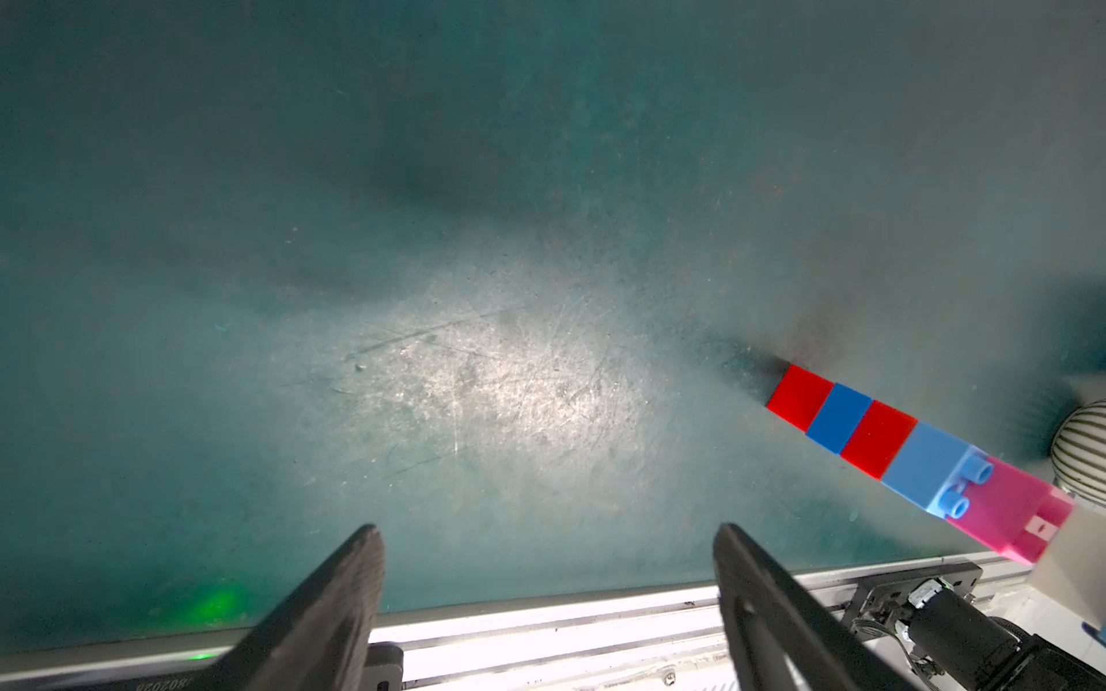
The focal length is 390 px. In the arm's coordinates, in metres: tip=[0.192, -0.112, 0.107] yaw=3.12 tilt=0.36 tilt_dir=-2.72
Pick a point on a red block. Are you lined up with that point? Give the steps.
Red block: at (885, 428)
Going straight down, the gripper lands at: (482, 387)
Error right in the image ≈ 0.175 m
Error up in the image ≈ -0.017 m
Image right, in the arm's axes = (cos(yaw), sin(yaw)) = (cos(3.12), sin(3.12)) = (-1.000, 0.022)
Image up, in the arm's axes = (-sin(yaw), cos(yaw)) = (-0.022, -1.000)
Move = error right × image right + error up × image up = 0.175 × (-1.000, 0.022) + (-0.017) × (-0.022, -1.000) = (-0.175, 0.021) m
Goal = tip + move = (0.192, -0.112) + (-0.175, 0.021) = (0.017, -0.091) m
Distance to move = √((-0.175)² + 0.021²) = 0.176 m
Lined up (within 0.02 m)? 0.176 ≥ 0.02, so no
